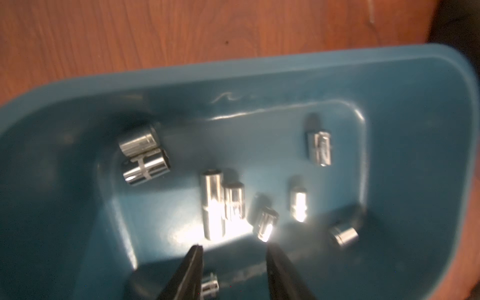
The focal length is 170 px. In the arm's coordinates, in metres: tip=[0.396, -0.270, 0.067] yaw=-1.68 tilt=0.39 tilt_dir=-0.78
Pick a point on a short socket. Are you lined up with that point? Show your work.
Short socket: at (235, 188)
Going straight down, the gripper lands at: (225, 215)
Offset right in the picture ≈ 0.009 m
Offset up in the picture ≈ 0.020 m
Picture right, in the arm's axes = (cos(yaw), sin(yaw)) = (cos(-1.68), sin(-1.68)) = (-0.109, -0.994)
Picture up, in the arm's axes = (-sin(yaw), cos(yaw)) = (0.994, -0.109)
Move = offset right · picture right + offset up · picture up = 0.009 · (-0.109, -0.994) + 0.020 · (0.994, -0.109) = (0.019, -0.011) m
Target = tip + move = (0.396, -0.270) + (0.019, -0.011) = (0.415, -0.281) m
Distance to move = √(0.019² + (-0.011)²) = 0.022 m
Lined up (within 0.02 m)? 0.022 ≥ 0.02, so no
